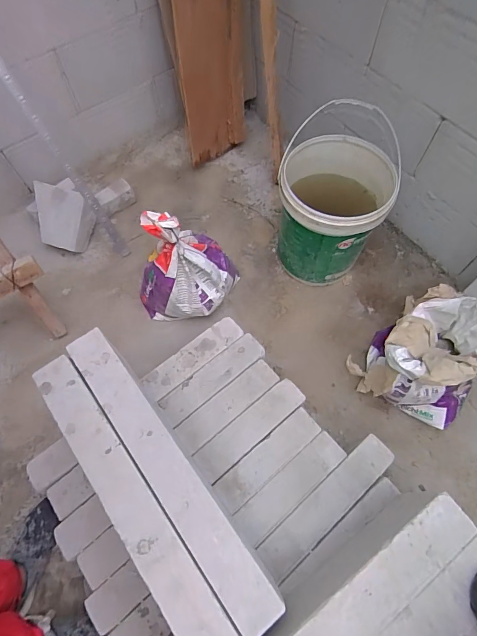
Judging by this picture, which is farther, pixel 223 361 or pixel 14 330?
pixel 14 330

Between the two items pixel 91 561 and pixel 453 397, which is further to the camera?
pixel 453 397

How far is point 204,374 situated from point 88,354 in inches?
11.23

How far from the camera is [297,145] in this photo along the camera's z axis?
3.349 ft

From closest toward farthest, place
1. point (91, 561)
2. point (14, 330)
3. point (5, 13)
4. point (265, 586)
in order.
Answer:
point (265, 586), point (91, 561), point (5, 13), point (14, 330)

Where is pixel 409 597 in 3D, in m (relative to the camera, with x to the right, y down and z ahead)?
(0.259, 0.424, 0.557)

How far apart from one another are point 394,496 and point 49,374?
747 millimetres

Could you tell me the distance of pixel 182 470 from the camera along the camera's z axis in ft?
2.097

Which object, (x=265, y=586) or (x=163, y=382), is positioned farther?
(x=163, y=382)

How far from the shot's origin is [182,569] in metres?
0.570

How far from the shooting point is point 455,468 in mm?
980

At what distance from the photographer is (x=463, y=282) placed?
3.784 feet

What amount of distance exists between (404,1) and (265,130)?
2.344 ft

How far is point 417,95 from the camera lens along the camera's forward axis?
95.3cm

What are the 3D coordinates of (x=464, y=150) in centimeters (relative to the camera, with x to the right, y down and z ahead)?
(57.4, -42.3, 93.1)

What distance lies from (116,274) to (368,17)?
1005mm

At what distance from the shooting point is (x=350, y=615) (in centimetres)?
54.4

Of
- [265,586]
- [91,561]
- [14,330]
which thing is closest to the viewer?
[265,586]

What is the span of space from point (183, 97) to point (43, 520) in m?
1.427

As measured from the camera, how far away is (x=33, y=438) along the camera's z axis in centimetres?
102.3

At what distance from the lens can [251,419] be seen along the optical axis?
858 millimetres

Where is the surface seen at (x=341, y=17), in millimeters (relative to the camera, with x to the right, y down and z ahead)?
(268, -787, 961)

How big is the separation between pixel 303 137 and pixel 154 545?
99.2cm
